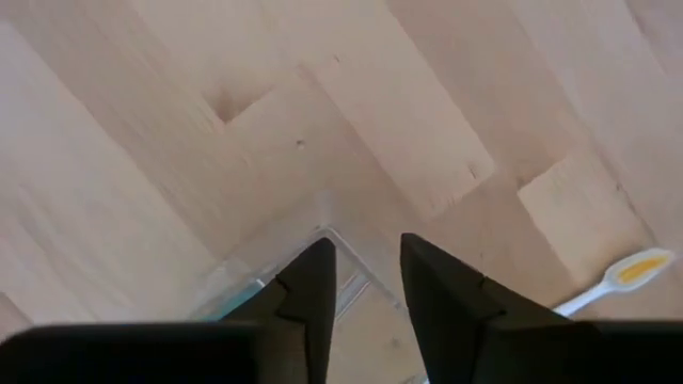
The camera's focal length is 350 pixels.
Expressed in the hand's own frame, the displacement to the toothbrush @ x=636, y=268 is 147 mm to the right, 47 mm down and 61 mm forward.
